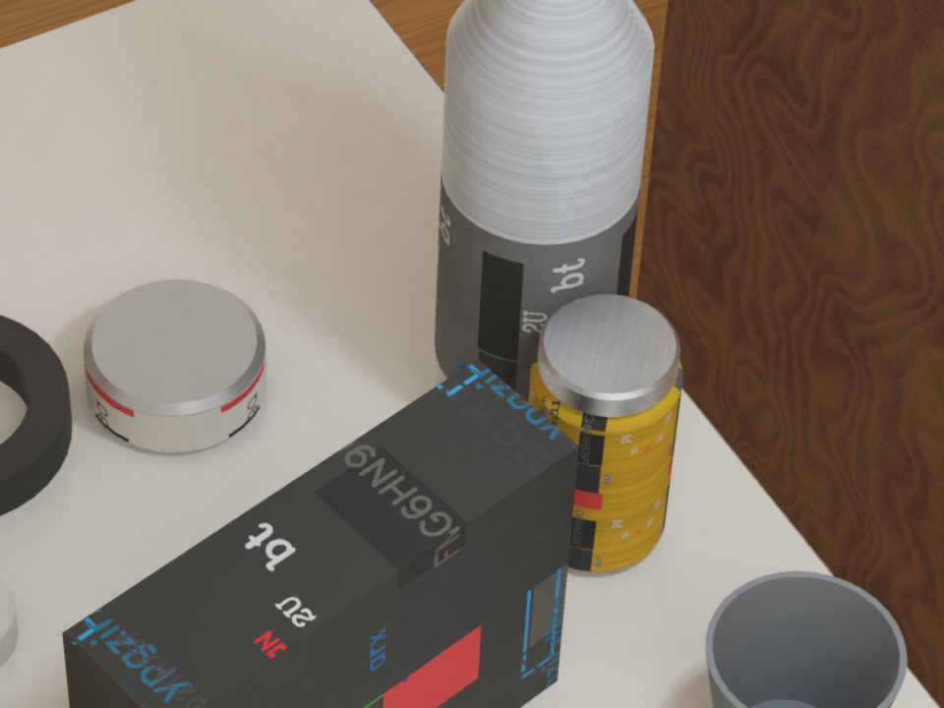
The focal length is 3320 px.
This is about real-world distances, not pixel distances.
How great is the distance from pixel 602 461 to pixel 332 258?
246mm

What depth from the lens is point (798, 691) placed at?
145.7cm

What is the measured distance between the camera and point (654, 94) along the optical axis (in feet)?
9.303

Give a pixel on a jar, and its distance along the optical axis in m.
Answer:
(614,419), 1.427 m

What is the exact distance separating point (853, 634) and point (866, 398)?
0.554m

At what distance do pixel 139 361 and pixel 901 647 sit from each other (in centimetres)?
38.4

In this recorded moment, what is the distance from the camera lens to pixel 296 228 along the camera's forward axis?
1644mm

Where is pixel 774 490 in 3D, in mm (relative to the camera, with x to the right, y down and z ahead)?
(194, 87, 2125)

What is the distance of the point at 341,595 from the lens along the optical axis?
1290 mm

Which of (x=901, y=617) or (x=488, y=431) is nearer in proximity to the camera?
(x=488, y=431)

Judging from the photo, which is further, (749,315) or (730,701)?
(749,315)

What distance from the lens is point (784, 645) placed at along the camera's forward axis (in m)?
1.440

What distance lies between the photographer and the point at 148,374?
153.2cm

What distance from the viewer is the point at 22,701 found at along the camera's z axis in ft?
4.760

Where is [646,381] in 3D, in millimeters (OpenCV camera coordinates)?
(75, 12, 1421)

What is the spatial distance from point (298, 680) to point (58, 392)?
0.292 meters

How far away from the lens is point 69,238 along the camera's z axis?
5.362 feet

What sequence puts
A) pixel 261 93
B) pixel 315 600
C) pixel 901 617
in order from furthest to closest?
1. pixel 901 617
2. pixel 261 93
3. pixel 315 600
